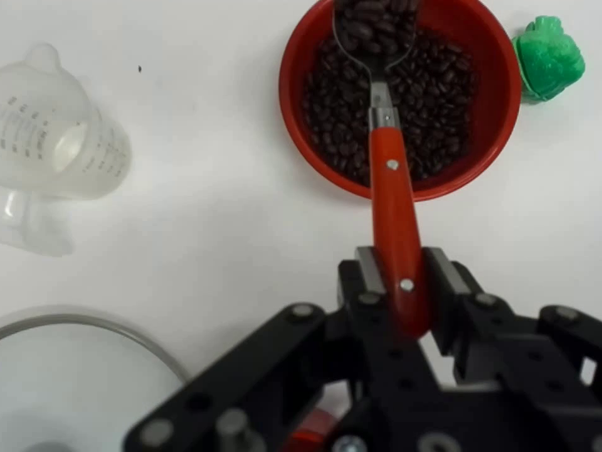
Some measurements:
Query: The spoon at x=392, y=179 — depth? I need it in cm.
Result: Somewhere near 17.1 centimeters.
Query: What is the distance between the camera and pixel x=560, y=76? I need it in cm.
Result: Depth: 32.9 centimeters.
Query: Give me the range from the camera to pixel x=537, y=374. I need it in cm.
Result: It's roughly 9.1 centimeters from the lens.
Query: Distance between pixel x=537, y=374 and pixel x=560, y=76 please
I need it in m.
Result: That's roughly 0.309 meters.
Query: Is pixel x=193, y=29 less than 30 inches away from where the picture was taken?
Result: Yes
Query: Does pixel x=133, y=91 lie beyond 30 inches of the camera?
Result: No
